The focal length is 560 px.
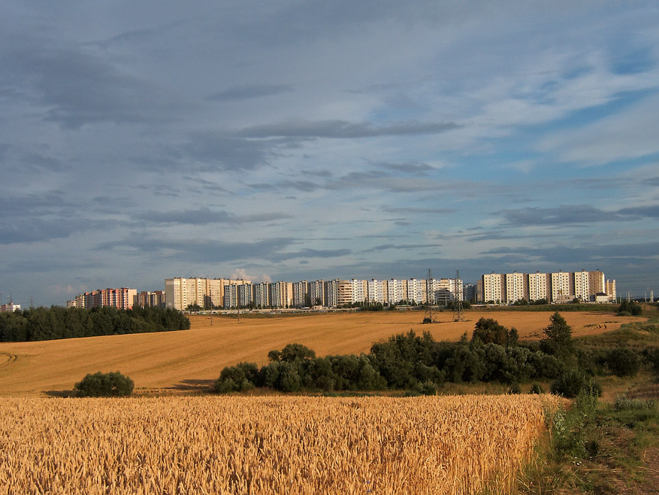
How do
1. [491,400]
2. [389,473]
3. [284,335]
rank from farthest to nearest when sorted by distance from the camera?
[284,335]
[491,400]
[389,473]

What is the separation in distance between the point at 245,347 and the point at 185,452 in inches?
2254

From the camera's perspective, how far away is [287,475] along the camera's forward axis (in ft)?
20.2

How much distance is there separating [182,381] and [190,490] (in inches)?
1708

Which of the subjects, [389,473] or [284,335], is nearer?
[389,473]

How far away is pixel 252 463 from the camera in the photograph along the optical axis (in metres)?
6.92

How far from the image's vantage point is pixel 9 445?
9.11m

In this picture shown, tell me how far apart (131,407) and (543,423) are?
11613mm

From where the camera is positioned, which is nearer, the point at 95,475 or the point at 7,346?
the point at 95,475

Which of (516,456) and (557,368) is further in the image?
(557,368)

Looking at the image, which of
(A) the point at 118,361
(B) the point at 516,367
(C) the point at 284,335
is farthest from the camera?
(C) the point at 284,335

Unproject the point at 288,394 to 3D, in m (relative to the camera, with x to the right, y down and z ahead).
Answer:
(-2.76, 9.93, 37.78)

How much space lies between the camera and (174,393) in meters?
37.7

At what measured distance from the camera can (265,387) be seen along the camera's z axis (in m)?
40.5

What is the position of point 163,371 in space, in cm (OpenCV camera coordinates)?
(-1571, 1178, 5352)

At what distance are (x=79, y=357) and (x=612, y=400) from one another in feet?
180

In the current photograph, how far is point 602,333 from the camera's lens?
6452cm

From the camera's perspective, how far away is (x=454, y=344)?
1935 inches

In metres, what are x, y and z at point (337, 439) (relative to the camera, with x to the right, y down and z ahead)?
(0.12, 2.88, 8.38)

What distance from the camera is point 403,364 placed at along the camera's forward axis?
42.1m

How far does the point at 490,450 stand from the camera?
8864 mm

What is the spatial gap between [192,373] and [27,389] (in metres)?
12.9

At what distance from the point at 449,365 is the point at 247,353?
25.4 m
